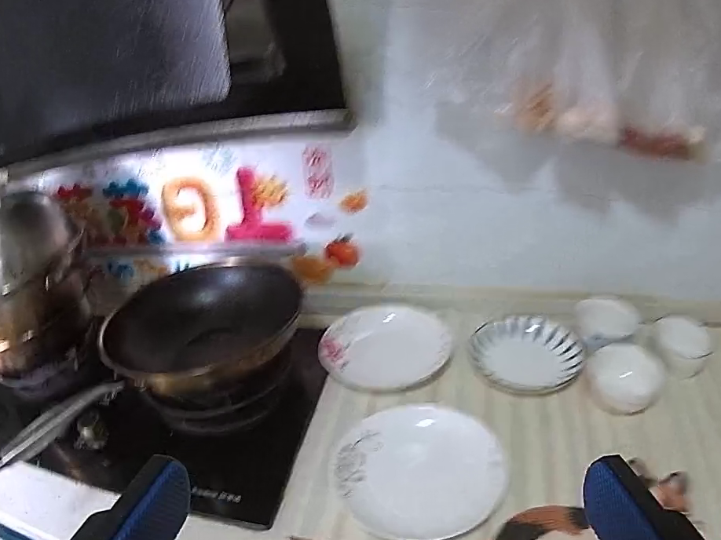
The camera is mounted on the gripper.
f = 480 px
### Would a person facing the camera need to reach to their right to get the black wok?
yes

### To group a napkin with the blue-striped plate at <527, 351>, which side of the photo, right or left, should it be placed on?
right

